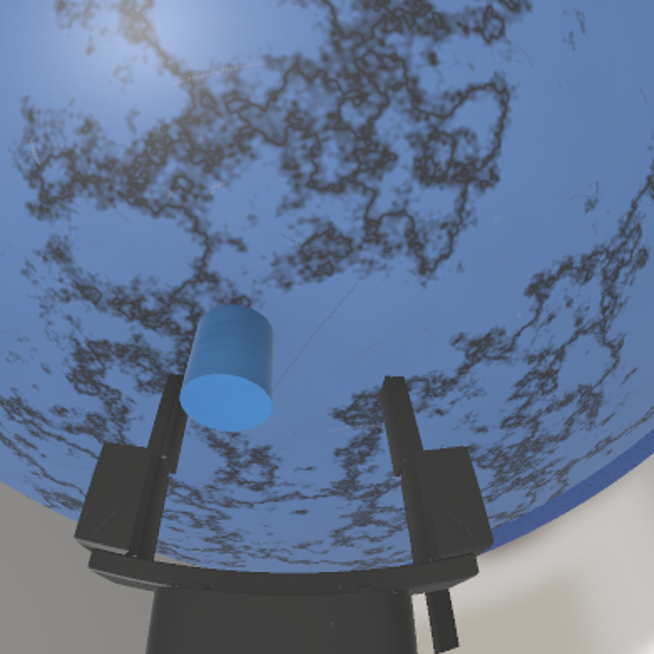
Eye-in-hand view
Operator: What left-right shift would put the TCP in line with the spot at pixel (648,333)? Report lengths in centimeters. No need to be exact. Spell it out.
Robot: Right by nineteen centimetres.
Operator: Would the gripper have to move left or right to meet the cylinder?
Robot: Left.
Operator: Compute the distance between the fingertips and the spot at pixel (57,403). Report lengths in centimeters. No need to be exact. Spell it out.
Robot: Eleven centimetres.
